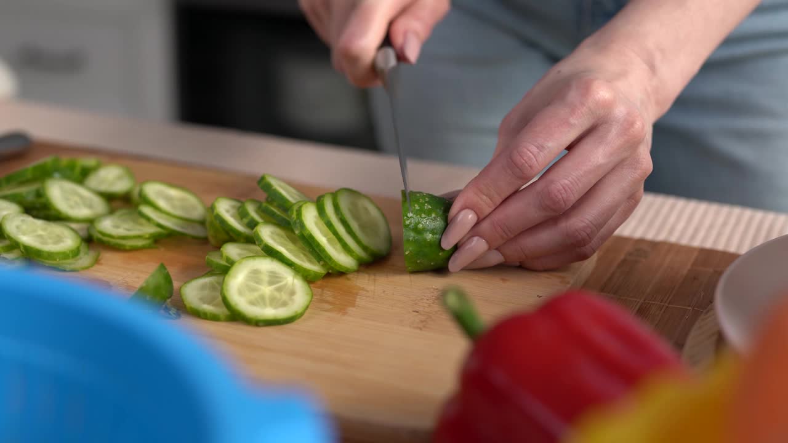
**Question:** Could you estimate how far the pepper stem at pixel (463, 311) is from the camera? Report lengths in cm.
**Answer:** 43.2 cm

**Question:** Which one's further back, the spot at pixel (595, 88) or the spot at pixel (138, 371)?
**Answer:** the spot at pixel (595, 88)

**Question:** distance from camera to the cucumber slice at pixel (266, 291)? Report lengths in cm.
**Answer:** 60.9 cm

**Question:** Please tell me the depth of the spot at pixel (287, 344) as seen from the camera. Report lengths in cm.
**Answer:** 58.0 cm

